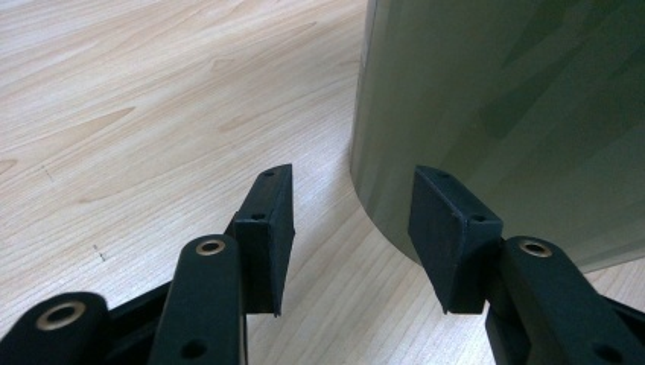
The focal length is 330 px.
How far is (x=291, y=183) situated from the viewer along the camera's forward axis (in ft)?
0.366

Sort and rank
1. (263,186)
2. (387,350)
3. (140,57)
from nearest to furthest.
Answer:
1. (263,186)
2. (387,350)
3. (140,57)

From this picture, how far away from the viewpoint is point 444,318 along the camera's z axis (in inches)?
6.70

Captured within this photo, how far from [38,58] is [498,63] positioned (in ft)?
1.002

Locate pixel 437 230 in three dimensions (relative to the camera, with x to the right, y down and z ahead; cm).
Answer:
(3.1, 1.3, 8.6)

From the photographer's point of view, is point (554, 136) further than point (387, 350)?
No

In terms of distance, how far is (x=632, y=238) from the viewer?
0.386 feet

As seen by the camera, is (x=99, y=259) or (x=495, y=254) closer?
(x=495, y=254)

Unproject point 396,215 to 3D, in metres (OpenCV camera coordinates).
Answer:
(0.039, 0.017, 0.173)

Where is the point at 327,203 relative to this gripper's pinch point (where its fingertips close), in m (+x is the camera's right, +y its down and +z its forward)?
(-0.007, 0.006, 0.088)

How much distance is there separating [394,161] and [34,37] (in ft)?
0.970

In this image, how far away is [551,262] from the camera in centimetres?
6.4

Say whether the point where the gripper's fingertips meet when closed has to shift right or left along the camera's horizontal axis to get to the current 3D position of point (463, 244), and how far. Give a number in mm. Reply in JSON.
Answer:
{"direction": "right", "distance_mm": 21}

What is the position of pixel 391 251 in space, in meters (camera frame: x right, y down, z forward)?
(0.040, 0.040, 0.188)

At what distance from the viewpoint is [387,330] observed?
0.164 m

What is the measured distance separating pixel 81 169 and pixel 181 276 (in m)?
0.178

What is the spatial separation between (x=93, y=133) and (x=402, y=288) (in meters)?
0.213

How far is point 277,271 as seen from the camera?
8.1 centimetres

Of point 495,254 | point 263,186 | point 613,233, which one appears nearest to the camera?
point 495,254

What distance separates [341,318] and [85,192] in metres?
0.160

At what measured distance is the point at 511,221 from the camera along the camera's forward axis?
0.374 ft

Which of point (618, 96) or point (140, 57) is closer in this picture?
point (618, 96)

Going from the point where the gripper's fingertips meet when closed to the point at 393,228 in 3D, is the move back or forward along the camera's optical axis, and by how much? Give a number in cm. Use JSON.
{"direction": "forward", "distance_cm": 6.9}

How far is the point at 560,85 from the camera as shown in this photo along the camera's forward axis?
0.088 meters

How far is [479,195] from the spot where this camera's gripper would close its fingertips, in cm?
4.4

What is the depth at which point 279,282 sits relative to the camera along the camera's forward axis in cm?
8.3

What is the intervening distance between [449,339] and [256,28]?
278mm
